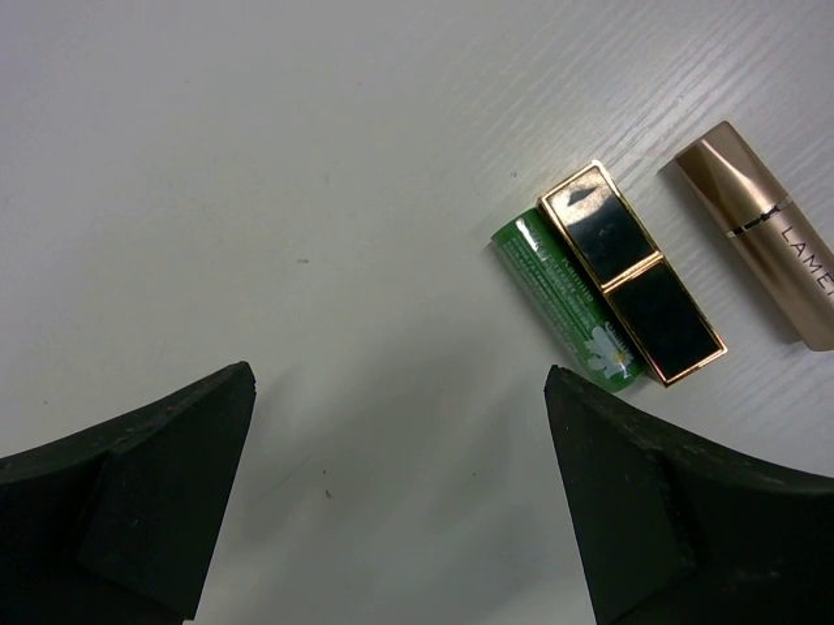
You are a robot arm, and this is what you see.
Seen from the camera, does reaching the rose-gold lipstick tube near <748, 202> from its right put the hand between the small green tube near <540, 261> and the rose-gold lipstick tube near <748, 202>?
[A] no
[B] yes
A
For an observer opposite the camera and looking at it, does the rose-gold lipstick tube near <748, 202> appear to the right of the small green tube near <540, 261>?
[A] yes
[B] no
B
